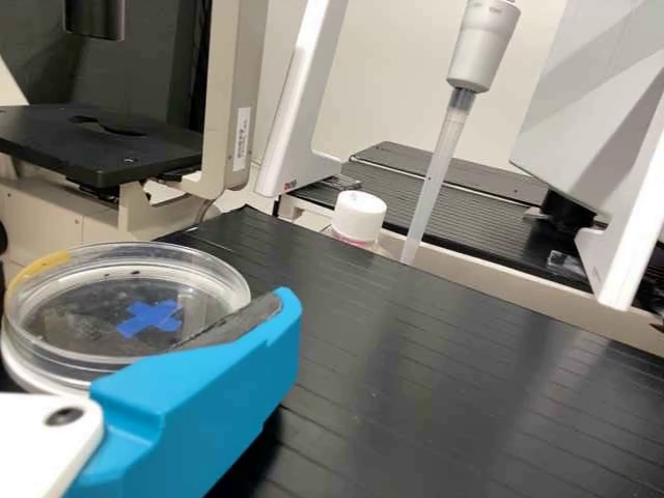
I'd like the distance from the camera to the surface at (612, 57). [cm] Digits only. 40.4
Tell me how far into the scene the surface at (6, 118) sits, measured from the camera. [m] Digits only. 0.379
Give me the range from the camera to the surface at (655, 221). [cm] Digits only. 29.1
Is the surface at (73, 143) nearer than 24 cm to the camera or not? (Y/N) N
